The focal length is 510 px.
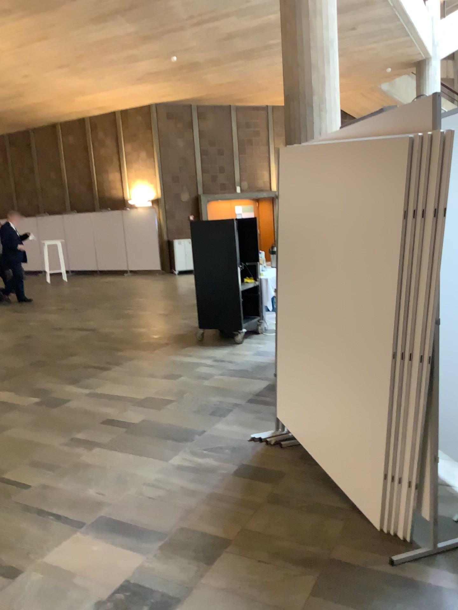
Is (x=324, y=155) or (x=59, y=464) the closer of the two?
(x=324, y=155)

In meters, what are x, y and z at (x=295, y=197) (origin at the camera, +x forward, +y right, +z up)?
(2.86, 0.37, 0.60)

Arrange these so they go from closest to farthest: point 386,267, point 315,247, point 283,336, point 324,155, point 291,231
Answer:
point 386,267 < point 324,155 < point 315,247 < point 291,231 < point 283,336

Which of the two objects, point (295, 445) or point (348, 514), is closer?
point (348, 514)

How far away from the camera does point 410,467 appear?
225 centimetres

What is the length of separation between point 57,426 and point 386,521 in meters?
2.59

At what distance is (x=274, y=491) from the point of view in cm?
281

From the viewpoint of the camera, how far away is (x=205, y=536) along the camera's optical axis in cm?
245

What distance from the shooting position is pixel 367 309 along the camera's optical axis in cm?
232

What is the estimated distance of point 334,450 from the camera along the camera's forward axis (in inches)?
108

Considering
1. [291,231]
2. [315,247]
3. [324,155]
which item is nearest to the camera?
[324,155]

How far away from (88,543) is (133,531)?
0.22 m

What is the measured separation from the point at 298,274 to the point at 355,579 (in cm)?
158

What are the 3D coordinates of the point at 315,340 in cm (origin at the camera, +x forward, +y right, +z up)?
(285, 48, -21)

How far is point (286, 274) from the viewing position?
10.1 feet

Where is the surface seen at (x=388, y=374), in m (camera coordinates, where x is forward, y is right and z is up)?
(2.22, 0.70, -0.31)

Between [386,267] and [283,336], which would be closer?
[386,267]

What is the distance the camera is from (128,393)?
14.9 feet

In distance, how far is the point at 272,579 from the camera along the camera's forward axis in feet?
6.98

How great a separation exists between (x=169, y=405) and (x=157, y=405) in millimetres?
104

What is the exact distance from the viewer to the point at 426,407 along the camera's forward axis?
215 centimetres

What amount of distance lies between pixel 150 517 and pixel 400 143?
2162mm

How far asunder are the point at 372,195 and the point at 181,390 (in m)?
2.86
